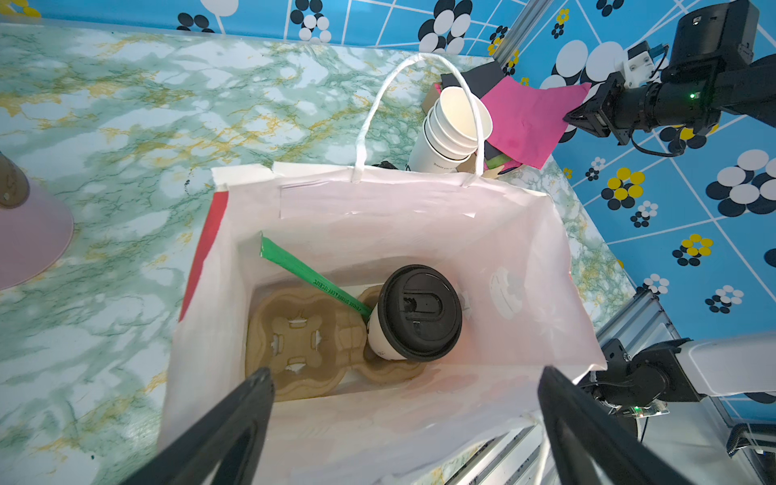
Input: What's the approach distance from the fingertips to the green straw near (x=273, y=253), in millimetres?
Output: Something like 96 millimetres.
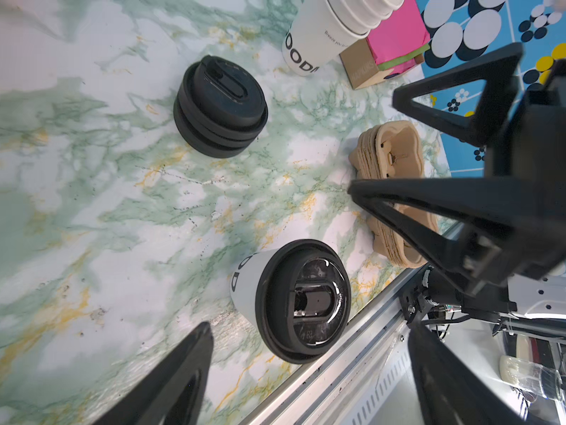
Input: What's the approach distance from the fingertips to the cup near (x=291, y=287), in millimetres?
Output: Something like 62 millimetres.
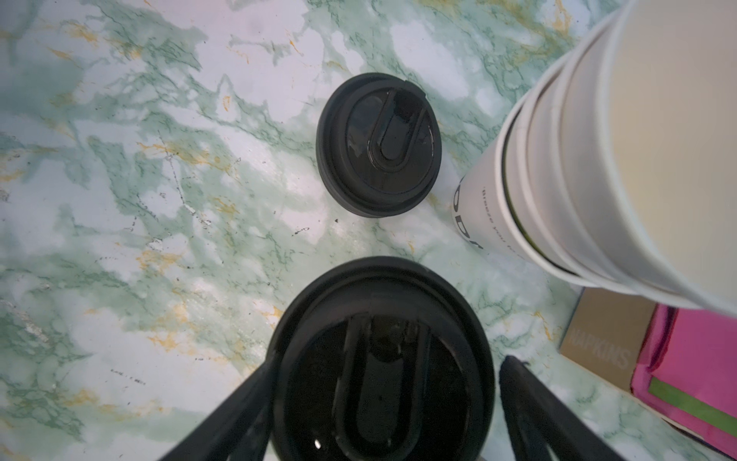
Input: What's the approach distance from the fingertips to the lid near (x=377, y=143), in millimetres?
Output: Something like 104 millimetres.
